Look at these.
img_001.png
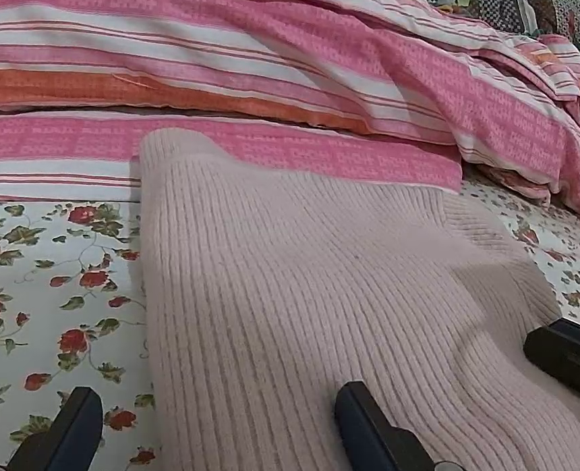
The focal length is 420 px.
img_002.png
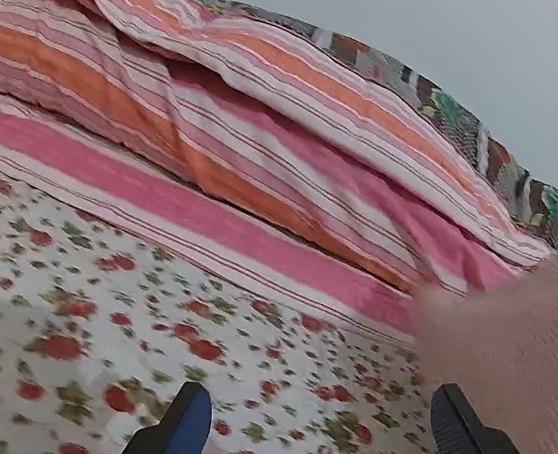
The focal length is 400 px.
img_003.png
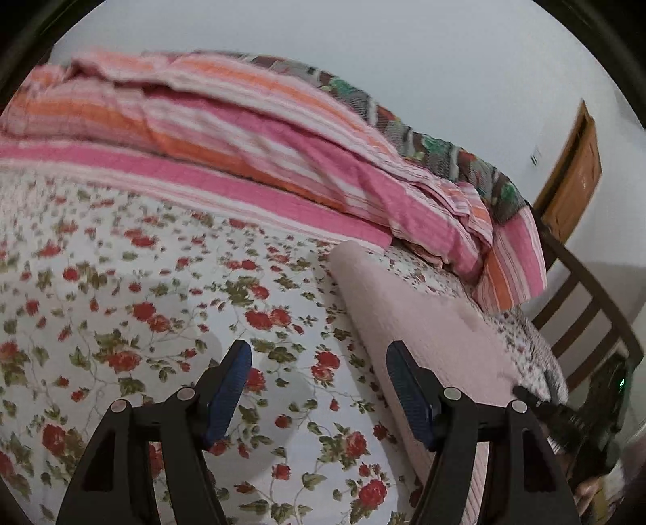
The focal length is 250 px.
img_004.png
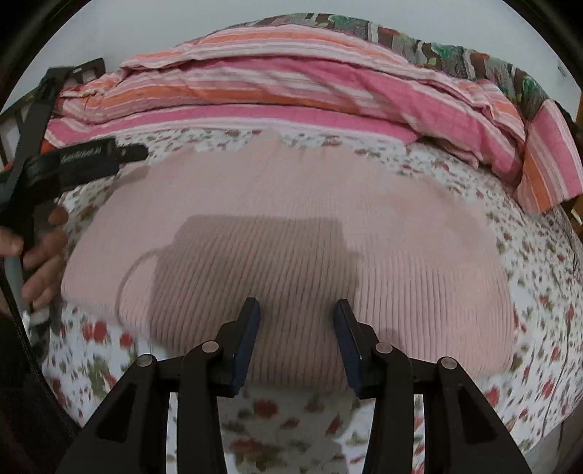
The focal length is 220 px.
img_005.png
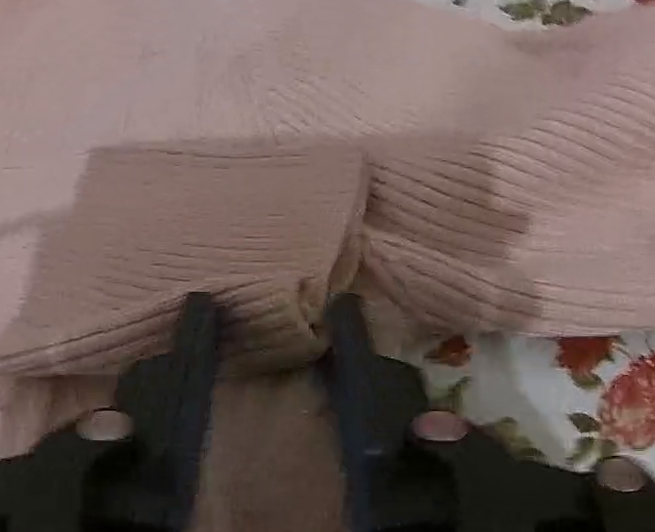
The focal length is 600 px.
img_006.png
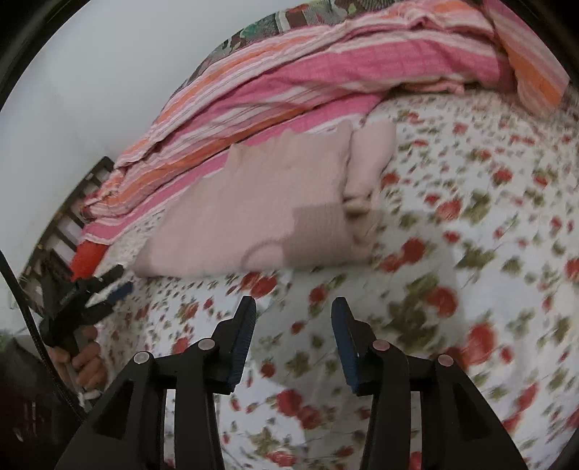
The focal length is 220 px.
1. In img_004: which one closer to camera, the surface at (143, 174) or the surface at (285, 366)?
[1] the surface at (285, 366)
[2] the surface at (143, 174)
1
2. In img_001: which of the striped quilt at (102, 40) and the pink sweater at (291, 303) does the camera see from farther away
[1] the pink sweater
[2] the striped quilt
2
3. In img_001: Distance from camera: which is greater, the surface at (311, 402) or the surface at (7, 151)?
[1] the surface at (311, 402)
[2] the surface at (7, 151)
2
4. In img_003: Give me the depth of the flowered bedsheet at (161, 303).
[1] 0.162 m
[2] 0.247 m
1
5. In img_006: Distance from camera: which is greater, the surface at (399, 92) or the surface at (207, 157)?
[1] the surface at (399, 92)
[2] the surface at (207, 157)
2
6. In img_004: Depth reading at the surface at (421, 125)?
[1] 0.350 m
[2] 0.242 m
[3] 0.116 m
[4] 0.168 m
1
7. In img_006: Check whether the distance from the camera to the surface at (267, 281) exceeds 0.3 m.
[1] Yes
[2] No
2
